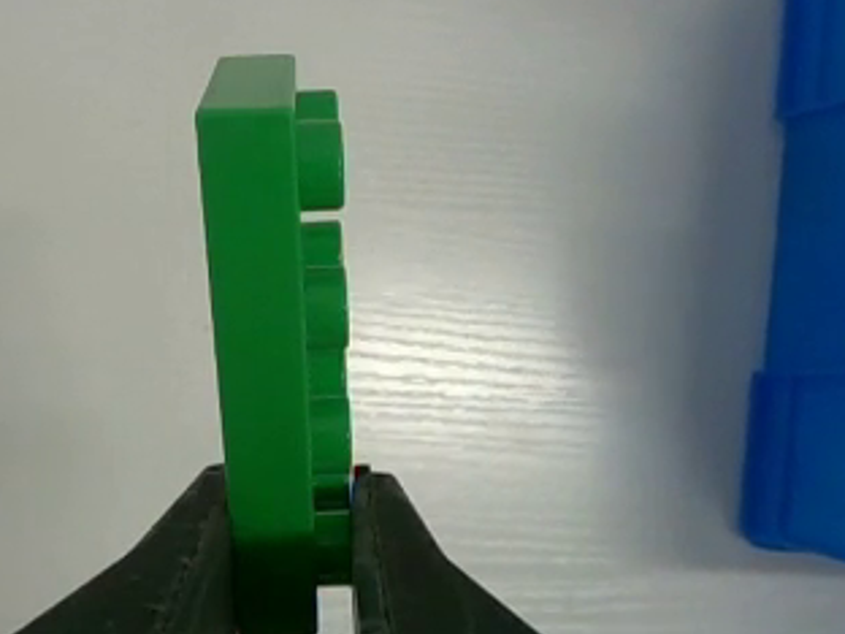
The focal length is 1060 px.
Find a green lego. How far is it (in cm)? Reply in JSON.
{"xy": [269, 134], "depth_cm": 10.1}
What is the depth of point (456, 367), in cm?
31.1
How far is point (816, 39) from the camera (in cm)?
32.1
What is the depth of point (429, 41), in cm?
31.0
